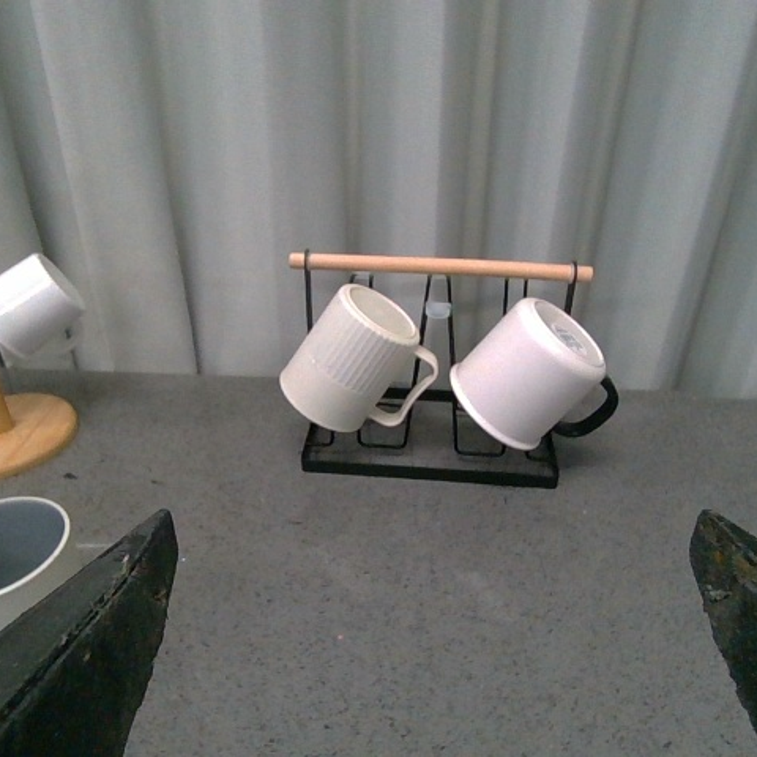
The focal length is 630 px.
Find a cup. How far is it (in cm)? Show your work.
Position in the image: (360, 346)
Opposite edges: (318, 423), (404, 312)
Span in the image = sqrt((404 - 318)**2 + (423 - 312)**2) = 140 px
True span ~ 11.3 cm
Depth = focal length * true span / span in the image = 630 * 11.3 / 140 = 50.9 cm
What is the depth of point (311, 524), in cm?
49.7
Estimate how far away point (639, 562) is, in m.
0.461
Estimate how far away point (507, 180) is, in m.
0.614
